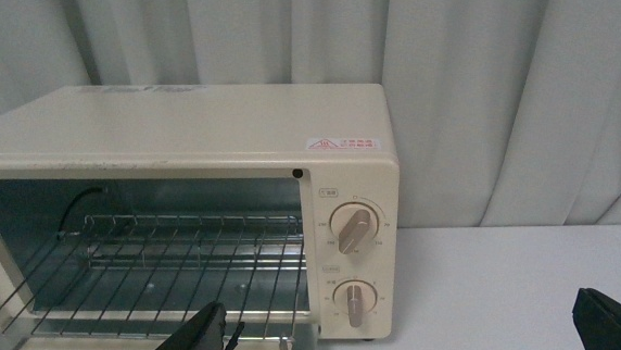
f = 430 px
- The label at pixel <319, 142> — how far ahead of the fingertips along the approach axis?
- approximately 22.9 centimeters
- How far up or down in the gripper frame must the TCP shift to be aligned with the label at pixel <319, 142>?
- down by 5.1 centimeters
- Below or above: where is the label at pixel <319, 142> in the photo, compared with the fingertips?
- above
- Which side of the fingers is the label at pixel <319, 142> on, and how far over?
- left by 3.0 centimeters
